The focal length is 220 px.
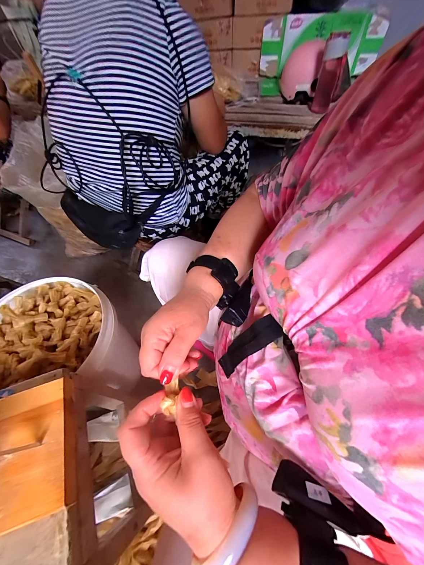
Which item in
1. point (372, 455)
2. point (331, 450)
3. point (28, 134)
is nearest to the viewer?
point (372, 455)

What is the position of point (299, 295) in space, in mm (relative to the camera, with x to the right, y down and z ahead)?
(78, 12, 200)

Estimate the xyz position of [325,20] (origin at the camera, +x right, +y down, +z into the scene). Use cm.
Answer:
(55.6, -128.1, 108.9)

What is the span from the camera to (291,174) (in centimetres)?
26.8

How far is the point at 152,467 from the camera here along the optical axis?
0.175m

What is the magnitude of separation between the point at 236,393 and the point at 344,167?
1.043 feet

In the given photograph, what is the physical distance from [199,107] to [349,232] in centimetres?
61.9

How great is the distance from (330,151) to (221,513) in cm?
32.0

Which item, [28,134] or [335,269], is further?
[28,134]

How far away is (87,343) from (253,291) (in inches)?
15.28

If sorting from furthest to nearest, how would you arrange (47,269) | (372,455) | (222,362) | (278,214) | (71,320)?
(47,269), (71,320), (222,362), (278,214), (372,455)

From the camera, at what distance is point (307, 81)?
976 millimetres

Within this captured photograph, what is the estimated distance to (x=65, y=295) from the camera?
21.85 inches

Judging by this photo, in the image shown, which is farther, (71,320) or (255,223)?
(71,320)

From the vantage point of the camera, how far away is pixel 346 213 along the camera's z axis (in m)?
0.180

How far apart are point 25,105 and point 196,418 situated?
60.16 inches

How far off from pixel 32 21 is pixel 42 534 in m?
1.718

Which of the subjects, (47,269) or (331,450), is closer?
(331,450)

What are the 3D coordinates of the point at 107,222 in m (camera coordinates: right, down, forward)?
(-0.292, -0.168, 0.619)

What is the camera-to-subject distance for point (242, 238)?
12.31 inches

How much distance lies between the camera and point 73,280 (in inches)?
21.91

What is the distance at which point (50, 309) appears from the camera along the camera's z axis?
506mm

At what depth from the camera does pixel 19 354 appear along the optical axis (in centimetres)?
44.8
